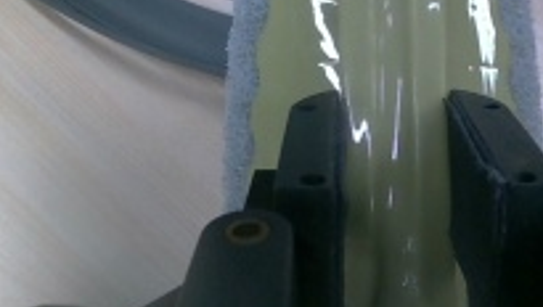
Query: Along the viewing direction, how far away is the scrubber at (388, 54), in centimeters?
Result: approx. 10.2 centimeters
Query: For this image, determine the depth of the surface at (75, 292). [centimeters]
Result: approx. 26.6 centimeters
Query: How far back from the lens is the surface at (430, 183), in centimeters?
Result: approx. 9.7 centimeters
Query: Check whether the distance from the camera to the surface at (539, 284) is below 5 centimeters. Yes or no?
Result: no
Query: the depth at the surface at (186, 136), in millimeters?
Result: approx. 257 millimeters
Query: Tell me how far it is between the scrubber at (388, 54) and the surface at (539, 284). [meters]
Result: approx. 0.047 meters
